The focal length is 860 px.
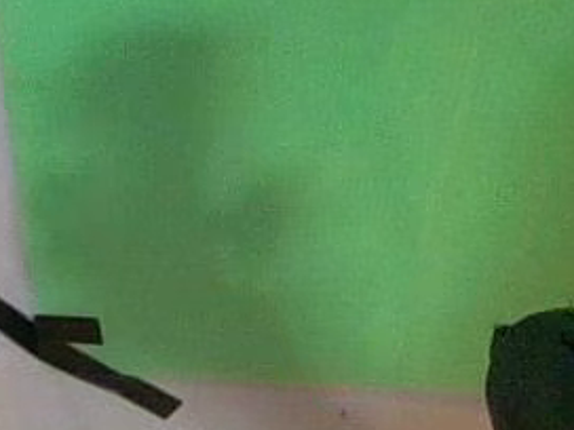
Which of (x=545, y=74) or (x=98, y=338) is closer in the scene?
(x=545, y=74)

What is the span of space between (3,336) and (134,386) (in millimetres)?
65

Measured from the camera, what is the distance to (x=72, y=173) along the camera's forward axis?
324 mm

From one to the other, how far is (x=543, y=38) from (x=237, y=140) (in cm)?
10.7

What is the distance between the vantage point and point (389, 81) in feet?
1.02

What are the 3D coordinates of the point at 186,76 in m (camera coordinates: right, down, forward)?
(-0.036, -0.048, 0.305)

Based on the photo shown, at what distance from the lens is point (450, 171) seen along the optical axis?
331 millimetres

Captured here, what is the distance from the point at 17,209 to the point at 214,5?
114mm

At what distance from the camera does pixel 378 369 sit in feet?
1.27

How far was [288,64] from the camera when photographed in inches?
11.98

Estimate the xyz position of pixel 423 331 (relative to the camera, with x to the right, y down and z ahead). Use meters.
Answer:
(0.056, 0.050, 0.375)

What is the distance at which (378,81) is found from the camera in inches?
12.19

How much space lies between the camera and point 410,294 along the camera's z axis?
36.3cm

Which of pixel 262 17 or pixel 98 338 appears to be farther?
pixel 98 338

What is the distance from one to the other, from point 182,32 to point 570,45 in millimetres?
128

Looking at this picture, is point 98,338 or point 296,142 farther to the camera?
point 98,338

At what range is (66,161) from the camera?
0.32m

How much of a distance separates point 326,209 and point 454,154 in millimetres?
50

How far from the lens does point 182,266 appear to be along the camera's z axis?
0.35m

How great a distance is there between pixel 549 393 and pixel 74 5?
237 mm

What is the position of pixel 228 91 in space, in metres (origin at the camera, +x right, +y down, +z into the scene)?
(-0.021, -0.043, 0.309)
